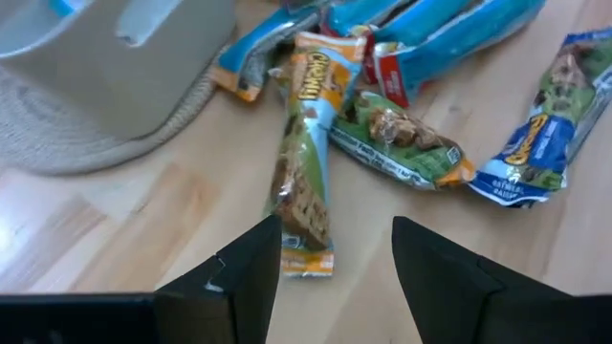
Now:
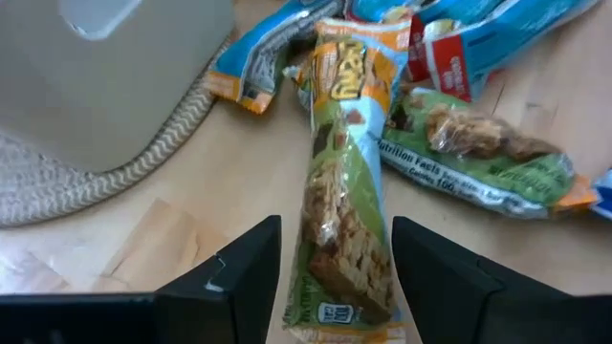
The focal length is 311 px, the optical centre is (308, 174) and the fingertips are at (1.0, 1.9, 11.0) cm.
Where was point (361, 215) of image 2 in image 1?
[309, 179]
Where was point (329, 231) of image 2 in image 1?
[288, 189]
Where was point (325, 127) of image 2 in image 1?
[292, 118]
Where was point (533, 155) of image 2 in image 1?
[432, 147]
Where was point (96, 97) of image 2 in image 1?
[131, 86]
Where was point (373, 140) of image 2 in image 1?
[322, 130]
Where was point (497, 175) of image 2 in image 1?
[409, 159]
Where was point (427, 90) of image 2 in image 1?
[373, 93]
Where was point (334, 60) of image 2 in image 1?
[304, 68]
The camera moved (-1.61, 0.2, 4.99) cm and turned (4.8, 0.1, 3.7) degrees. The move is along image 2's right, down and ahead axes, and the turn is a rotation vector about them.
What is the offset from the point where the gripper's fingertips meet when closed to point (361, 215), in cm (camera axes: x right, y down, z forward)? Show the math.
In image 1: (309, 179)
Lens distortion: small
Corrected for the turn = (309, 179) rotated by (-4.8, -0.1, -3.7) degrees = (310, 205)
Disparity in x = 310 - 361 = -51 px
Pixels from centre = 310 - 308 = 2 px
Depth = (focal length * move right - pixels from centre * move ahead) / disparity = (311 * (-1.61) - 2 * 4.99) / (-51) = (-500.71 - 9.98) / (-51) = -510.69 / (-51) = 10.0 cm
Right of the camera = (x - centre x) * depth / focal length = (361 - 308) * 10.0 / 311 = 1.7 cm
Down from the camera = (y - centre y) * depth / focal length = (215 - 174) * 10.0 / 311 = 1.3 cm
Offset = (right, down, depth) - fingertips = (1.7, 1.3, 10.0) - (1.0, 1.9, 11.0) = (0.7, -0.6, -1.0) cm
Would closing now pinch that exact spot? yes
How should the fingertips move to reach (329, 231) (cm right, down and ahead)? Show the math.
In image 1: (288, 189)
Lens distortion: small
Corrected for the turn = (288, 189) rotated by (-4.8, -0.1, -3.7) degrees = (289, 217)
Disparity in x = 289 - 329 = -40 px
Pixels from centre = 289 - 308 = -19 px
Depth = (focal length * move right - pixels from centre * move ahead) / disparity = (311 * (-1.61) - (-19) * 4.99) / (-40) = (-500.71 - (-94.81)) / (-40) = -405.9 / (-40) = 10.1 cm
Right of the camera = (x - centre x) * depth / focal length = (329 - 308) * 10.1 / 311 = 0.7 cm
Down from the camera = (y - centre y) * depth / focal length = (231 - 174) * 10.1 / 311 = 1.9 cm
Offset = (right, down, depth) - fingertips = (0.7, 1.9, 10.1) - (1.0, 1.9, 11.0) = (-0.3, 0.0, -0.9) cm
Would closing now pinch that exact spot? yes
